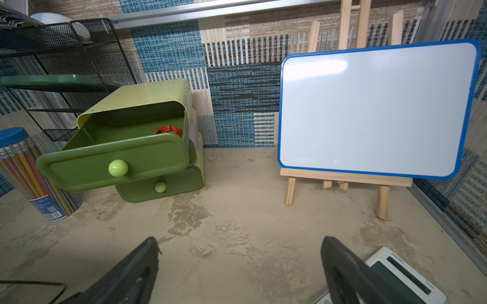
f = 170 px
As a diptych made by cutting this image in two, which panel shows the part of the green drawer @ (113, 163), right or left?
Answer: left
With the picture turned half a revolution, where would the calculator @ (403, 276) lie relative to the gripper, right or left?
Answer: left
